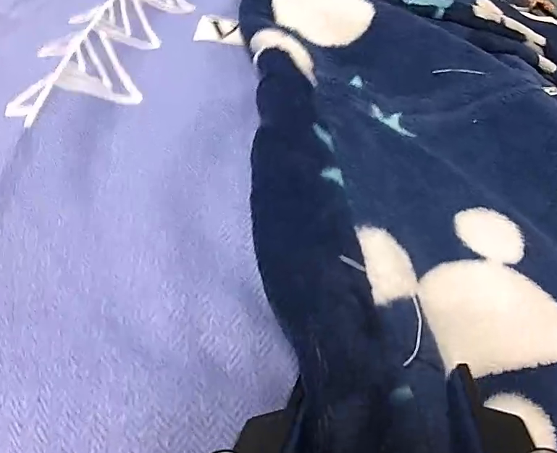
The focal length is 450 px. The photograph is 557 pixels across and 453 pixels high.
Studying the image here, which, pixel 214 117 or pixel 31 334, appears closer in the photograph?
pixel 31 334

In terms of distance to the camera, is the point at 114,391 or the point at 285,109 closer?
the point at 114,391

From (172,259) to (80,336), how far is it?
40mm

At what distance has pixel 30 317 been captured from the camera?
0.12m

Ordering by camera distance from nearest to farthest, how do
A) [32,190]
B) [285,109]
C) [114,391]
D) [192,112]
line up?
[114,391] < [32,190] < [285,109] < [192,112]

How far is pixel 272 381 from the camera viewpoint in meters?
0.12

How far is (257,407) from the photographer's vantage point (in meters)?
0.12

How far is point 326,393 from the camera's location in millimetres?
102

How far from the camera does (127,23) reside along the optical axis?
0.826 feet

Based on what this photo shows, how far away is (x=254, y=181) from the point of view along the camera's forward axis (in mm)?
158

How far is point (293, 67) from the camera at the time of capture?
0.20 meters

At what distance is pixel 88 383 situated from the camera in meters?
0.11

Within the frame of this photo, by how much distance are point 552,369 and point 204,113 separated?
0.584 feet

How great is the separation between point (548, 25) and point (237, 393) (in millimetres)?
495

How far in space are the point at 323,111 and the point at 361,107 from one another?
0.075ft

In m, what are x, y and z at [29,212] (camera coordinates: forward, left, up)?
(0.145, 0.092, 0.007)

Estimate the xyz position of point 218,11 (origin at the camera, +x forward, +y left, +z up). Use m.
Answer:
(0.285, 0.048, 0.148)
